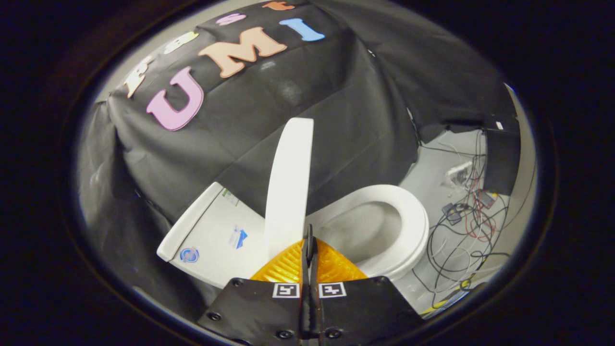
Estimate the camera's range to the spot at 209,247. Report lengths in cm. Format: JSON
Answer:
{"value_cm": 28.4}
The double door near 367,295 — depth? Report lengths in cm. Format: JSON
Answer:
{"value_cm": null}
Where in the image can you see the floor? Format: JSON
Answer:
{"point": [427, 178]}
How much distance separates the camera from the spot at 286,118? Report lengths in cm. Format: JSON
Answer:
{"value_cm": 63.2}
